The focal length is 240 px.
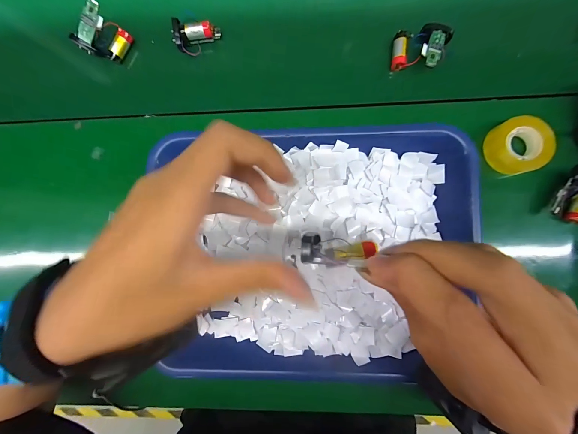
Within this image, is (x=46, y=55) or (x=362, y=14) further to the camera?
(x=46, y=55)

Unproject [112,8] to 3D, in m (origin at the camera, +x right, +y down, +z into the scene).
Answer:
(-0.436, -0.513, 0.603)

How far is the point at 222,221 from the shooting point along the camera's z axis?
276mm

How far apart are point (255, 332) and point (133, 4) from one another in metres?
0.83

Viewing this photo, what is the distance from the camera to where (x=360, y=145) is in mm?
256

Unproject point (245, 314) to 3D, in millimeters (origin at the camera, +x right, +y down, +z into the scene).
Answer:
(-48, 107, 269)

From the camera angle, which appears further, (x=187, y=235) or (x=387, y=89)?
(x=387, y=89)

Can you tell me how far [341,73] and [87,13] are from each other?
0.30 metres

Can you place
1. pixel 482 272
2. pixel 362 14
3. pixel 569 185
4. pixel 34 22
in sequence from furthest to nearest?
pixel 34 22, pixel 362 14, pixel 569 185, pixel 482 272

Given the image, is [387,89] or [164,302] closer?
[164,302]

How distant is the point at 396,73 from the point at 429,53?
0.132ft

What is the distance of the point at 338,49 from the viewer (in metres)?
0.30

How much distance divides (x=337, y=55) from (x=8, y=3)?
0.70 metres

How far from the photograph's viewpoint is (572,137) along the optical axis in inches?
10.42

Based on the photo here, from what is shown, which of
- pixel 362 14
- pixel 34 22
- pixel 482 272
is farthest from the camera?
pixel 34 22

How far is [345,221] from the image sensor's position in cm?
24.5

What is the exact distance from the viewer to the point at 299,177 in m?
0.26

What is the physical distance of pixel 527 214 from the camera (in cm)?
27.0

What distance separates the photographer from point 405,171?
0.868ft

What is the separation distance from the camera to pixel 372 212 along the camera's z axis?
0.820ft

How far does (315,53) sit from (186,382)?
0.43 metres

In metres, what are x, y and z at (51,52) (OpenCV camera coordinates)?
(-0.551, -0.380, 0.566)

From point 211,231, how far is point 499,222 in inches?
12.88
